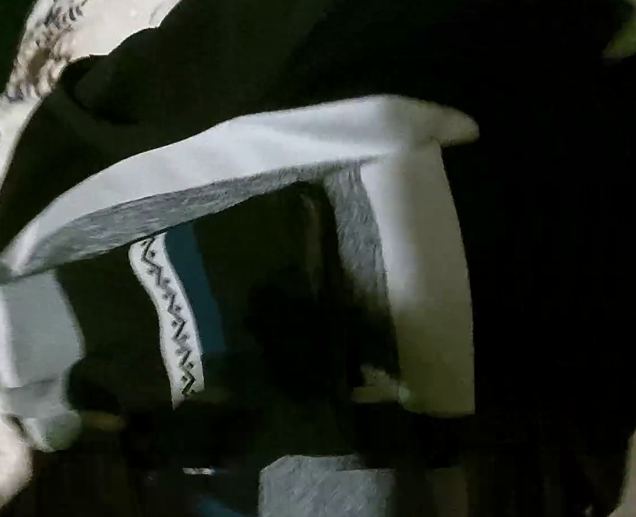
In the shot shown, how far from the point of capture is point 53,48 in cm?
19.3

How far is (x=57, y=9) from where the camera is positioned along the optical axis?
19.5cm

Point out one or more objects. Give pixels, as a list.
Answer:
- garment [403, 207]

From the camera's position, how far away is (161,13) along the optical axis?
16.0 centimetres

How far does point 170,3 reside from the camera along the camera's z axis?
0.157m

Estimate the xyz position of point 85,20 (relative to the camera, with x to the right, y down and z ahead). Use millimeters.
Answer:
(-188, -194, 180)

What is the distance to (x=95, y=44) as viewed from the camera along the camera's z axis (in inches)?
6.98

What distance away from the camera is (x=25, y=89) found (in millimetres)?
207

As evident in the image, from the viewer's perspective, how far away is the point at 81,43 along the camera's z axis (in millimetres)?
181

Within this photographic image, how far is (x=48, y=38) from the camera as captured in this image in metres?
0.197
